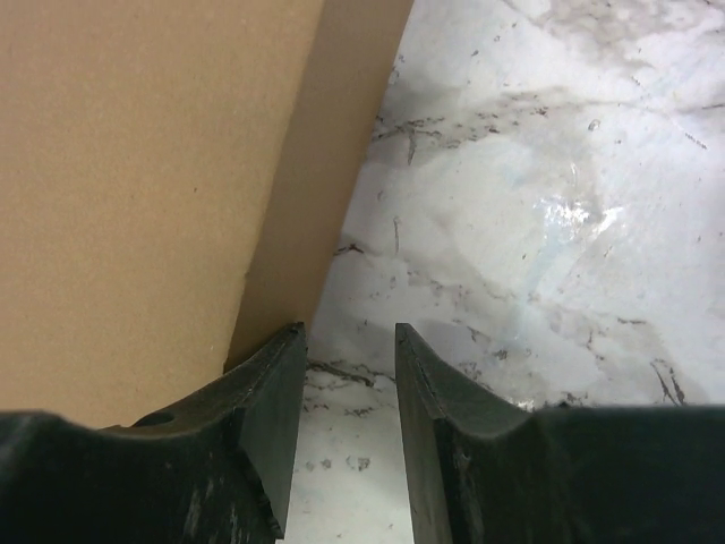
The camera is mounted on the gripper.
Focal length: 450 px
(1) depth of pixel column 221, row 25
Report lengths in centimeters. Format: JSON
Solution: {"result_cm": 9.8}
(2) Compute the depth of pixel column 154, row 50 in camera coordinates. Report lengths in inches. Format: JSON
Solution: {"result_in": 4.0}
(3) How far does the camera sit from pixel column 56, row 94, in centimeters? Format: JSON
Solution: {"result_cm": 11.0}
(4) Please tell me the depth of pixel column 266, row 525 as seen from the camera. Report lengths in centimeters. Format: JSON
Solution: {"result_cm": 9.3}
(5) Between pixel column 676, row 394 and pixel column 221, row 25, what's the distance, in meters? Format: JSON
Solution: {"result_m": 0.171}
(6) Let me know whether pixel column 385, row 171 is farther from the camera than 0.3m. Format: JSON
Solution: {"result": false}
